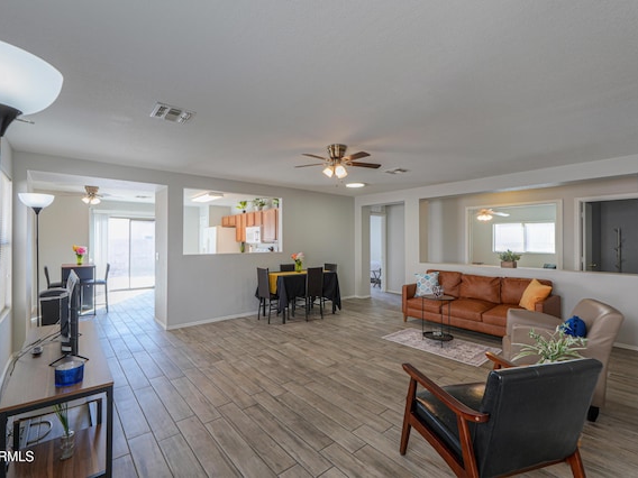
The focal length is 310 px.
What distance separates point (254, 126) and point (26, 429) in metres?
3.03

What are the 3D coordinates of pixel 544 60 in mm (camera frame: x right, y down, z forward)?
(1378, -1099, 1906)

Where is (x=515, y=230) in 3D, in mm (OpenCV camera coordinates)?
(4443, -193, 7054)

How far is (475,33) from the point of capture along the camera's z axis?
5.42 feet

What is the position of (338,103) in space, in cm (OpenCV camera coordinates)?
(15, -109, 247)

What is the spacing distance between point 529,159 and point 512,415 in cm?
384

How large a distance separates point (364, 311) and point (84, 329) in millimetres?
4676

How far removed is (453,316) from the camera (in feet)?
15.6

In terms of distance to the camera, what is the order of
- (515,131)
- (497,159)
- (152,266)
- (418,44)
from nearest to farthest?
1. (418,44)
2. (515,131)
3. (497,159)
4. (152,266)

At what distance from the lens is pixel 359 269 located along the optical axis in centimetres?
762

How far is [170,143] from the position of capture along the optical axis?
11.3ft

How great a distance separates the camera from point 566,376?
1.41 meters

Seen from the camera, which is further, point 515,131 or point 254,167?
point 254,167

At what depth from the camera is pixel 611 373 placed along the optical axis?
3414mm

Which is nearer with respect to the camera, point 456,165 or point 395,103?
point 395,103

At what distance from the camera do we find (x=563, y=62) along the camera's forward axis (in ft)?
6.35

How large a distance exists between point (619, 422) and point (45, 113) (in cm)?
536

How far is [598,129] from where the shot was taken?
121 inches

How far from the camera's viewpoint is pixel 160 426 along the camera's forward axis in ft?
7.66

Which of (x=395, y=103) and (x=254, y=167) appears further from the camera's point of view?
(x=254, y=167)

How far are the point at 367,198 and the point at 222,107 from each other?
522 cm

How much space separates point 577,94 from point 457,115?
2.70ft

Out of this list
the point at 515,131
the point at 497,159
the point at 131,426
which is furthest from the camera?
the point at 497,159
